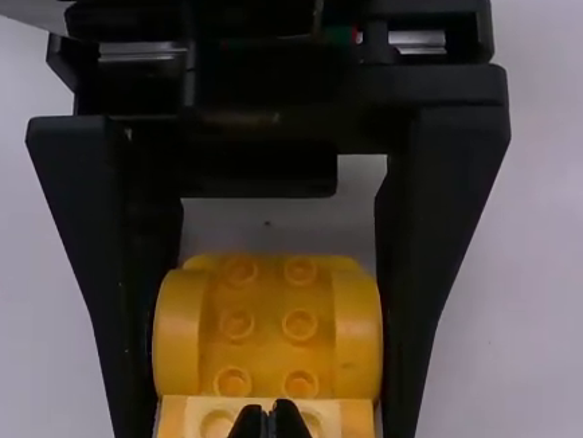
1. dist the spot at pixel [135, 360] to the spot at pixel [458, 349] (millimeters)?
90 millimetres
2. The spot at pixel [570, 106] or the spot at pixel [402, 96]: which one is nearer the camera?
the spot at pixel [402, 96]
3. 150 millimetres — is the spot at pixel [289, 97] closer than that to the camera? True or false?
true
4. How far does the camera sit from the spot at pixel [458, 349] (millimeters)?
152 millimetres
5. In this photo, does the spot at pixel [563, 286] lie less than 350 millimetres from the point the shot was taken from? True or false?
true
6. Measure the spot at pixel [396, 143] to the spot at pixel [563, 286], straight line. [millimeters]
79 millimetres
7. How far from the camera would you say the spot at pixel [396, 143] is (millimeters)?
127 millimetres
